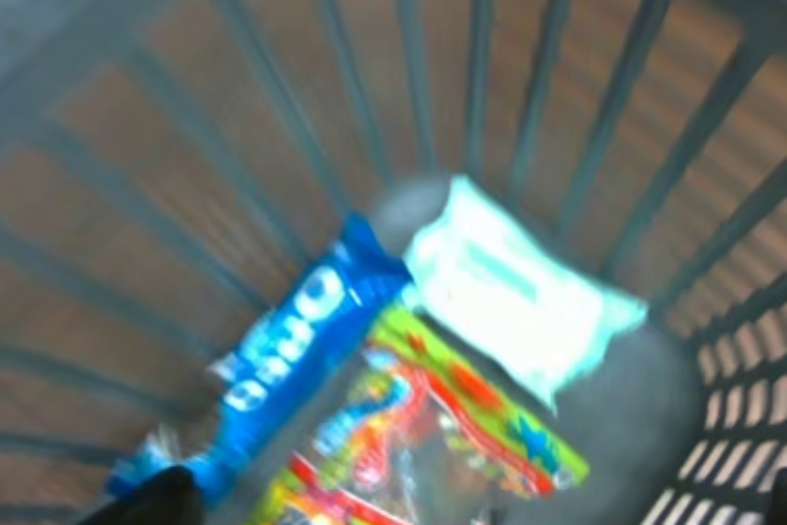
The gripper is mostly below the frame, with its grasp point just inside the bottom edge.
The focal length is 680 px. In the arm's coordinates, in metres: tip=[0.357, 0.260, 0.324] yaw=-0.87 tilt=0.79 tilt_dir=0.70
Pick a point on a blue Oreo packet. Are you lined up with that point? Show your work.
Blue Oreo packet: pixel (308, 333)
Going straight down, the gripper lands at: (463, 504)
Error right in the image: about -0.087 m
Error up in the image: about 0.088 m
Image right, in the arm's axes = (cos(yaw), sin(yaw)) = (cos(-0.87), sin(-0.87)) = (0.645, -0.764)
Image up, in the arm's axes = (-sin(yaw), cos(yaw)) = (0.764, 0.645)
Move = error right * image right + error up * image up = -0.087 * (0.645, -0.764) + 0.088 * (0.764, 0.645) = (0.011, 0.123) m
Goal = tip + move = (0.357, 0.260) + (0.011, 0.123) = (0.368, 0.383) m
Distance to move = sqrt(0.011^2 + 0.123^2) = 0.123 m
Lined up (within 0.02 m)? 0.123 >= 0.02, so no
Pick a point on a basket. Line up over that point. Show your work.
Basket: pixel (777, 137)
Going straight down, the gripper lands at: (463, 504)
Error right in the image: about 0.107 m
Error up in the image: about 0.122 m
Image right, in the arm's axes = (cos(yaw), sin(yaw)) = (cos(-0.87), sin(-0.87)) = (0.645, -0.764)
Image up, in the arm's axes = (-sin(yaw), cos(yaw)) = (0.764, 0.645)
Move = error right * image right + error up * image up = 0.107 * (0.645, -0.764) + 0.122 * (0.764, 0.645) = (0.162, -0.003) m
Goal = tip + move = (0.357, 0.260) + (0.162, -0.003) = (0.519, 0.257) m
Distance to move = sqrt(0.162^2 + (-0.003)^2) = 0.162 m
Lined up to begin with (within 0.02 m)? 0.162 >= 0.02, so no
